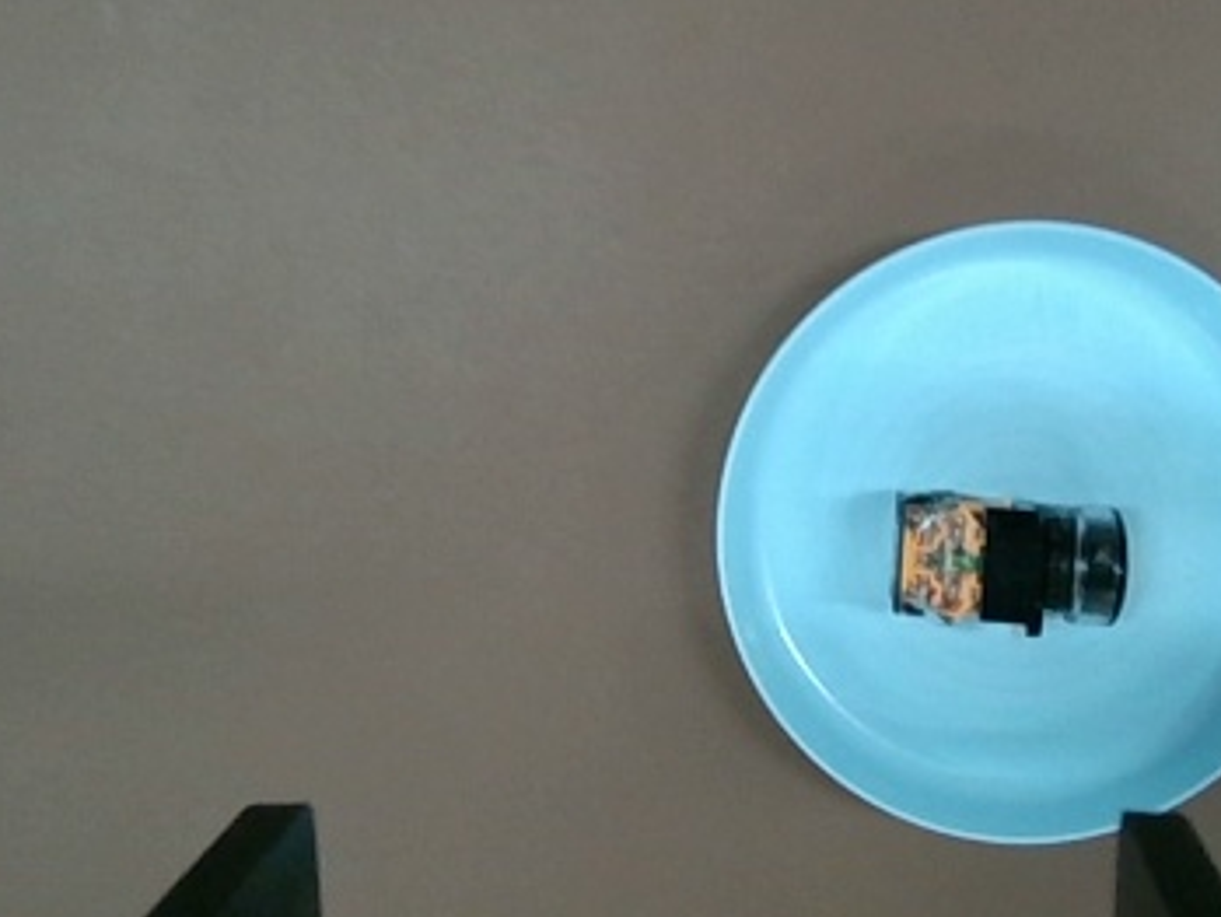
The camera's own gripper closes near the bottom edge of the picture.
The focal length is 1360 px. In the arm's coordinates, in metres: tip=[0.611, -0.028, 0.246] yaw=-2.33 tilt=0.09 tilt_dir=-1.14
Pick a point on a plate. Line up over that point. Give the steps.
Plate: at (1037, 341)
Where the gripper would land: (744, 575)
Gap right in the image ≈ 0.091 m
Gap up in the image ≈ 0.068 m
Image right, in the arm's axes = (cos(yaw), sin(yaw)) = (cos(-2.33), sin(-2.33)) = (-0.688, -0.725)
Image up, in the arm's axes = (-sin(yaw), cos(yaw)) = (0.725, -0.688)
Move = gap right · image right + gap up · image up = 0.091 · (-0.688, -0.725) + 0.068 · (0.725, -0.688) = (-0.013, -0.113) m
Goal = tip + move = (0.611, -0.028) + (-0.013, -0.113) = (0.598, -0.141) m
Distance to move = √((-0.013)² + (-0.113)²) = 0.114 m
Lined up before moving (within 0.02 m)? 0.114 ≥ 0.02, so no
